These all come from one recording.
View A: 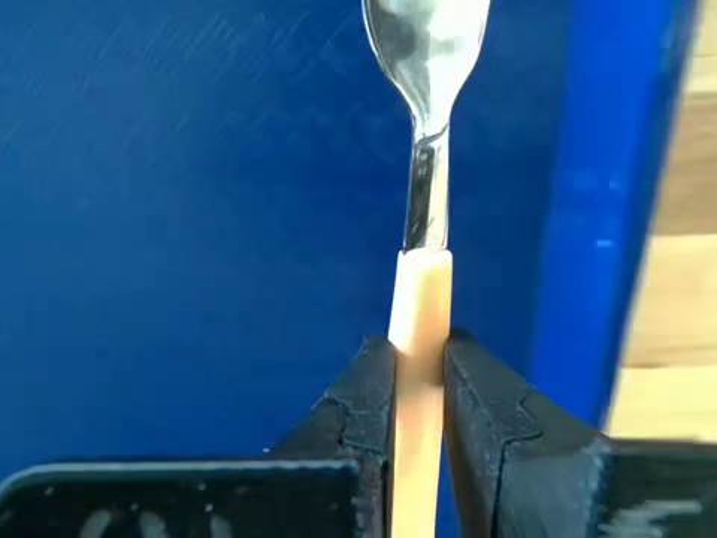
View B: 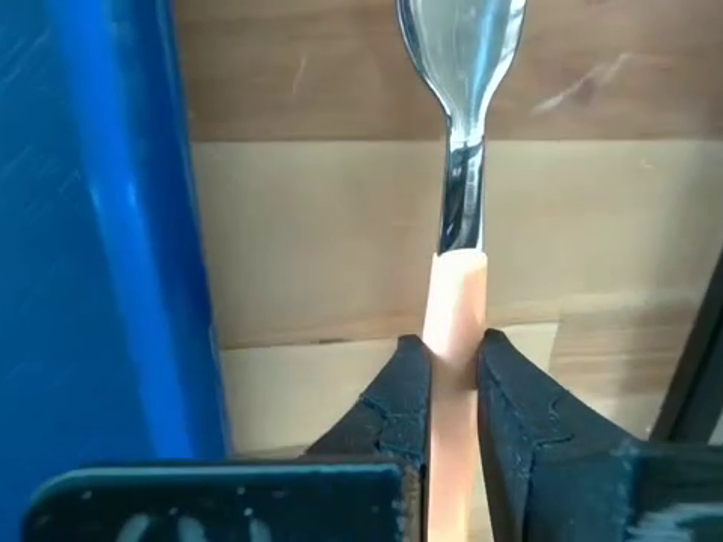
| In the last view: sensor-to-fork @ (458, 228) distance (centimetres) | 9.4 |
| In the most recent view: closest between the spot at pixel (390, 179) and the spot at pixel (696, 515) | spot at pixel (696, 515) |
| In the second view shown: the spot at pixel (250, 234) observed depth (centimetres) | 11.2 |
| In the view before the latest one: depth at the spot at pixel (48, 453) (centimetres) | 18.7 |
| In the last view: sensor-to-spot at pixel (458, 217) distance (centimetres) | 9.4 |
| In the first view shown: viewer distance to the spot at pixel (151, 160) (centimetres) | 13.9 |
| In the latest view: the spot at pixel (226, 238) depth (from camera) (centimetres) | 11.1 |
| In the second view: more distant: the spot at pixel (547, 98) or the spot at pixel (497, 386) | spot at pixel (547, 98) |
